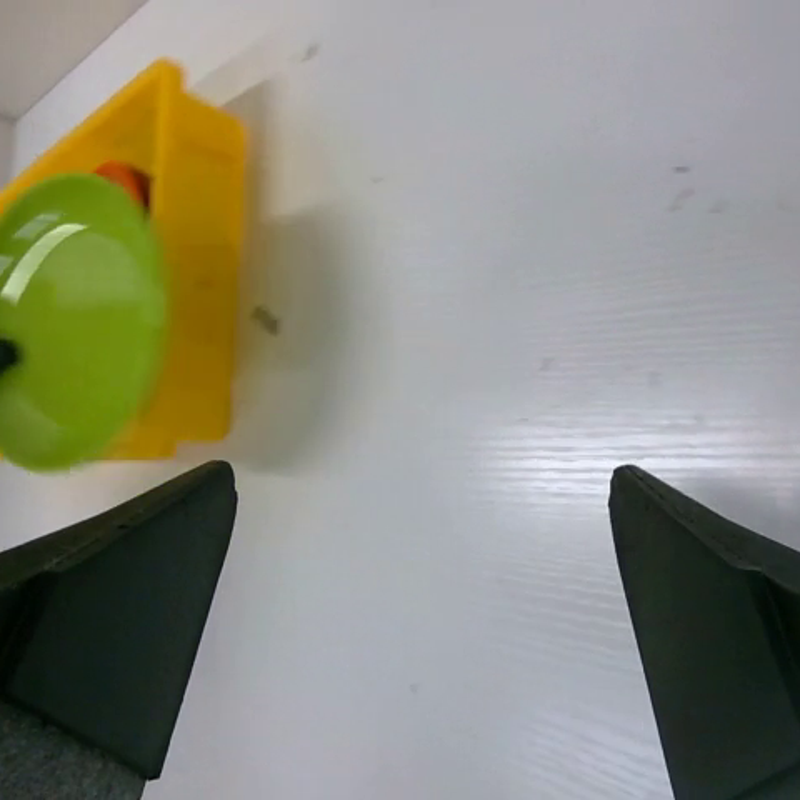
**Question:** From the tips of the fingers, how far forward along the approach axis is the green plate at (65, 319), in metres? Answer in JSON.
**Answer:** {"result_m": 0.184}

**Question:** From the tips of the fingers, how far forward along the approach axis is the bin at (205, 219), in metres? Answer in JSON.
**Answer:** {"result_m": 0.264}

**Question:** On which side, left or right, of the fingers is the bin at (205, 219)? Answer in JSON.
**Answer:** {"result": "left"}

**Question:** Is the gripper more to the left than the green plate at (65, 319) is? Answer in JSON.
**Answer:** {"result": false}

